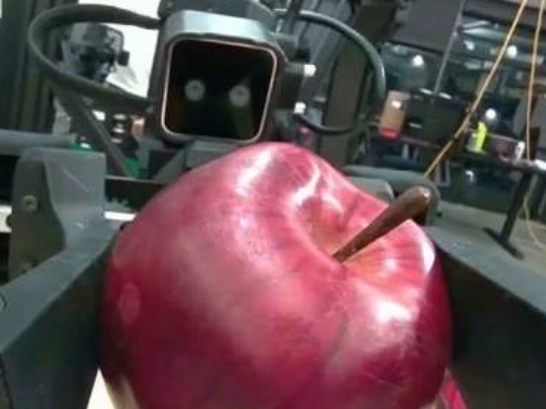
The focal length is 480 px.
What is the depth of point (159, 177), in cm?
18.8
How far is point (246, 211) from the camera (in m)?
0.082
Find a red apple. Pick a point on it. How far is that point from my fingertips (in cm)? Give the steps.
Where the fingertips would meet: at (279, 253), depth ≈ 10.9 cm
Red apple: at (273, 343), depth ≈ 7.0 cm
Ahead = object depth - fingertip depth = 7.0 - 10.9 = -3.9 cm
Right of the fingertips ≈ -0.5 cm
Down from the fingertips ≈ 0.7 cm
Total distance = √(ahead² + right² + down²) = √((-3.9)² + (-0.5)² + 0.7²) = 4.0 cm
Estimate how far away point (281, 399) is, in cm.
6.8
